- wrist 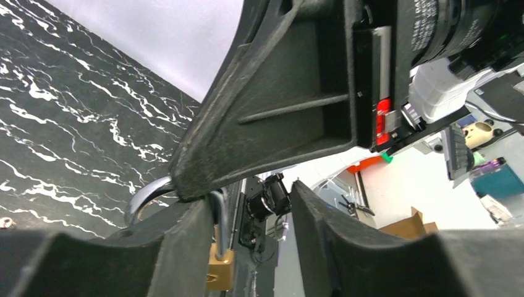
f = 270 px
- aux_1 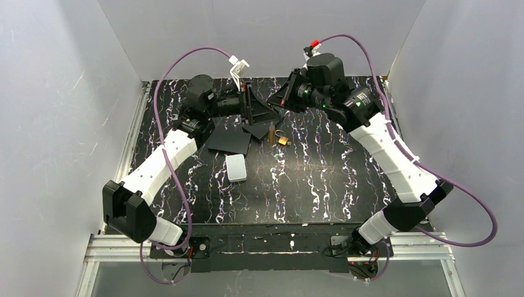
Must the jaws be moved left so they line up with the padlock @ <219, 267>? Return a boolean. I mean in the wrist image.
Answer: True
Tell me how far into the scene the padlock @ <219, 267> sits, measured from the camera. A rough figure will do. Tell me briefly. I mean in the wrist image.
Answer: 6 inches from the camera.
